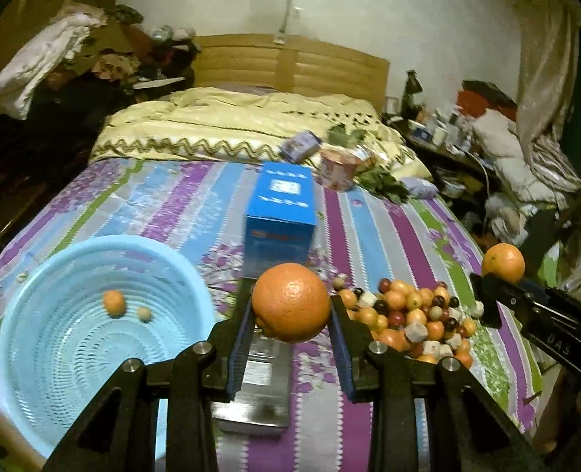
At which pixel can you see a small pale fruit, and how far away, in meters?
(145,313), 0.333 meters

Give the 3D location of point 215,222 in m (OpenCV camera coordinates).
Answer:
(-0.175, -0.032, 0.556)

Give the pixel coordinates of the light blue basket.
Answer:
[33,276]

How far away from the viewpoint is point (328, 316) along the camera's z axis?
0.108 meters

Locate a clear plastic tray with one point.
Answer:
(260, 377)

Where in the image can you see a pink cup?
(338, 168)

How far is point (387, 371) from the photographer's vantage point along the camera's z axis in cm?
6.4

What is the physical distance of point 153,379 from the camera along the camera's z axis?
63mm

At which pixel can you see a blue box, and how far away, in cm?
[280,212], 28.5 cm

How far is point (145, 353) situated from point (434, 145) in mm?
1592

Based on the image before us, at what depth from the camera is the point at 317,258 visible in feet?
1.597

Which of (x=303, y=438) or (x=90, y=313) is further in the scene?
(x=90, y=313)

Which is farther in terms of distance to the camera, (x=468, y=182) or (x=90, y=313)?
(x=468, y=182)

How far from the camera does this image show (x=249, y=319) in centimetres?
10.2

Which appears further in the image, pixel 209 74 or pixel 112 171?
pixel 209 74

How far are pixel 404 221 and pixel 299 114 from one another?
2.741 feet

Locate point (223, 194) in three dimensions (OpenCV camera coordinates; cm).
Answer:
(-18.3, -11.3, 65.1)

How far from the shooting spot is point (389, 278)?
48.9cm

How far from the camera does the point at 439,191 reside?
1.299 meters

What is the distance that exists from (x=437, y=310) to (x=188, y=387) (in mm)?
423

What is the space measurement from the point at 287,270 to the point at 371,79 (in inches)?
74.81

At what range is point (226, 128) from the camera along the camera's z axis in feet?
2.954
